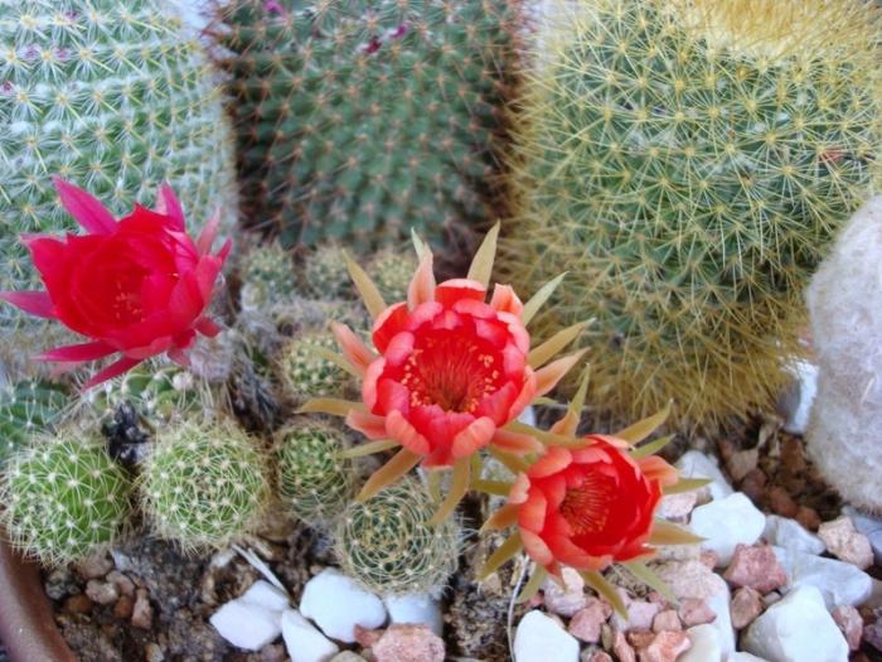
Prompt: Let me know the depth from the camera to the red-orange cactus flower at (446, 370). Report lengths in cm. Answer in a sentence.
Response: The distance between the lens and the red-orange cactus flower at (446, 370) is 31.3cm.

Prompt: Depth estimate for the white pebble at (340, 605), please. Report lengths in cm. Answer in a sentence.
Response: The depth of the white pebble at (340, 605) is 38.2cm.

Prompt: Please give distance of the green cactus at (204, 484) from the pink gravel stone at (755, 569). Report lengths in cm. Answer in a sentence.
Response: A straight line from the green cactus at (204, 484) to the pink gravel stone at (755, 569) would be 14.3cm long.

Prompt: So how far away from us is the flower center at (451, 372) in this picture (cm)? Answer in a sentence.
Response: The photo places the flower center at (451, 372) at a depth of 31.3cm.

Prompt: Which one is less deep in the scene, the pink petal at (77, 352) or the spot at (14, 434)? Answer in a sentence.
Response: Comparing how far the pink petal at (77, 352) and the spot at (14, 434) are from the camera, the nearer is the pink petal at (77, 352).

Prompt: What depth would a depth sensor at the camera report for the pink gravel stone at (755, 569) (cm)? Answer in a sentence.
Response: The photo places the pink gravel stone at (755, 569) at a depth of 39.2cm.

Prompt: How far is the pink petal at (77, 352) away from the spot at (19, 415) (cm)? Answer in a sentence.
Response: From the pink petal at (77, 352) to the spot at (19, 415) it is 8.2cm.

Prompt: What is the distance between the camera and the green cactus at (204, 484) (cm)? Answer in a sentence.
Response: Along the camera's viewing axis, the green cactus at (204, 484) is 35.8cm out.

